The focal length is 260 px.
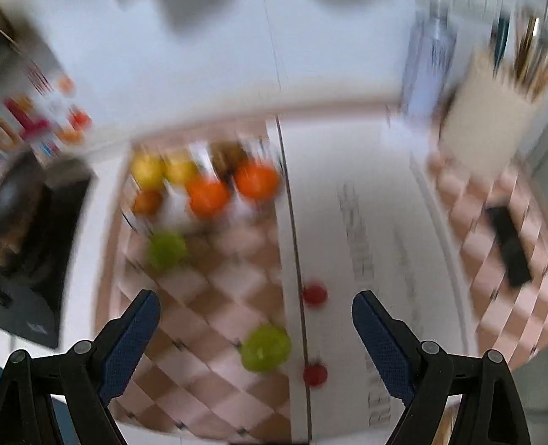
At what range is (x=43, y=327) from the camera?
0.319m

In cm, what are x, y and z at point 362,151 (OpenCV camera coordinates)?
(14.8, -11.7, 40.6)

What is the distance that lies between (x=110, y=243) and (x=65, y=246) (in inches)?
5.25

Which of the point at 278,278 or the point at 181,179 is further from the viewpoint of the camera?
the point at 181,179

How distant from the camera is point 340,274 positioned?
323 mm

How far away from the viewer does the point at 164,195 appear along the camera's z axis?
1.321ft

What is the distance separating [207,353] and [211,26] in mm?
486

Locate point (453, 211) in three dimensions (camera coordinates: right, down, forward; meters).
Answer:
(0.280, -0.017, 0.337)

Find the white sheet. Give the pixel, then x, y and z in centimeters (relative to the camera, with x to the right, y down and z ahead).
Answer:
(367,230), at (12.8, 1.1, 34.4)

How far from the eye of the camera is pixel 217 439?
0.239m

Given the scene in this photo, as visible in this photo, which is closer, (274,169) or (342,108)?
(274,169)

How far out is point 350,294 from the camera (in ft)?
1.014

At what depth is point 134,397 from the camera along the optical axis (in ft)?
0.879

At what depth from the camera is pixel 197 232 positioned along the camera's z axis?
0.375m

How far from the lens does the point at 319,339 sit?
0.289m

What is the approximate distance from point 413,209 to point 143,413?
48.9 cm

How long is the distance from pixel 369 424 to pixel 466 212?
0.335 m

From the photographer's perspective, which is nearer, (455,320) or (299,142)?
(455,320)
